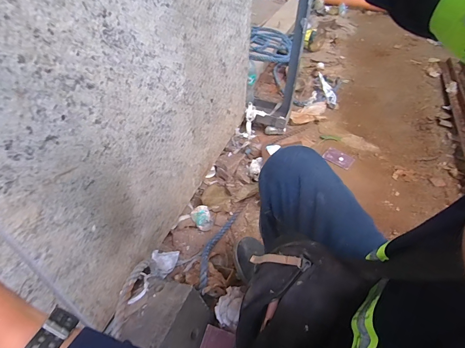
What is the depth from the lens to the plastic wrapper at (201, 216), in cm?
103.1
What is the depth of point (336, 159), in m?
1.313
